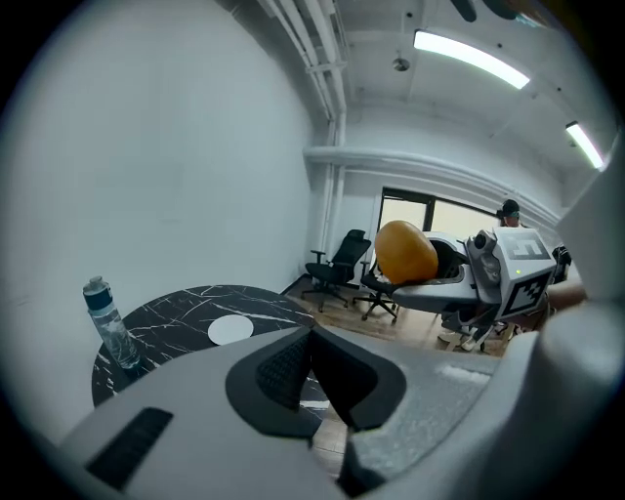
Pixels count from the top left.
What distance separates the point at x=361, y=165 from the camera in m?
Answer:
2.06
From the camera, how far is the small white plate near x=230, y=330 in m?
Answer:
0.43
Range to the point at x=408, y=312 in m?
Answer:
1.82
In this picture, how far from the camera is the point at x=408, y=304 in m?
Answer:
0.13
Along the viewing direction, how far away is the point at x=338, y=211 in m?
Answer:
2.14
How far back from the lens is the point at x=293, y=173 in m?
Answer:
1.69
